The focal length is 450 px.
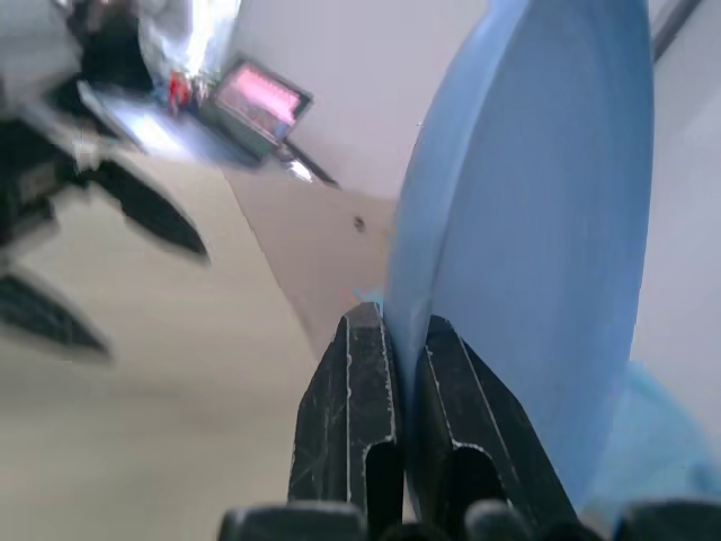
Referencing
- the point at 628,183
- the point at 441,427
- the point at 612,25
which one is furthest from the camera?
the point at 628,183

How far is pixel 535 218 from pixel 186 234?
0.604 ft

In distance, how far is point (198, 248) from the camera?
0.861 feet

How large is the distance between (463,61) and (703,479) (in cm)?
45.5

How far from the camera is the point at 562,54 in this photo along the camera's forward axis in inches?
5.47

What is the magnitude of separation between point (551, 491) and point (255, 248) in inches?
19.41

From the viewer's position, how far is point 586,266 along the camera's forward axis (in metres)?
0.186

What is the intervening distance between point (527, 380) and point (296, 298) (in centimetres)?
33.8

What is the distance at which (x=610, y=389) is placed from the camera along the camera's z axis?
195 mm

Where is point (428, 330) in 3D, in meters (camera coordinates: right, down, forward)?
(0.013, 0.010, 0.076)

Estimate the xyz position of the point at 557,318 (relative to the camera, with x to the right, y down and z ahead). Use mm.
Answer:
(80, 18, 176)

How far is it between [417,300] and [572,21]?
116 mm

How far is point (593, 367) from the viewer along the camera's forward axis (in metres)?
0.193

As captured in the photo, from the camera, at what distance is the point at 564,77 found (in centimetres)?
14.4

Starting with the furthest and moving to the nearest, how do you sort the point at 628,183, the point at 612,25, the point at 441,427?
the point at 628,183
the point at 612,25
the point at 441,427

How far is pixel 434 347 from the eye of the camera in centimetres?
7.2

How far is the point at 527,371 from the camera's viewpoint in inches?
6.48

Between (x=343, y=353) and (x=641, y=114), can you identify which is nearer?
(x=343, y=353)

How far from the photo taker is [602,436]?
0.188m

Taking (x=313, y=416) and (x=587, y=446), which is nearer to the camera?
(x=313, y=416)

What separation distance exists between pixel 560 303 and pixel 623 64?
9.0 cm

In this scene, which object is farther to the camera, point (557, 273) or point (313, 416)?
point (557, 273)

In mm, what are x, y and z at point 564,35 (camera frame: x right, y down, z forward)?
(65, -73, 135)
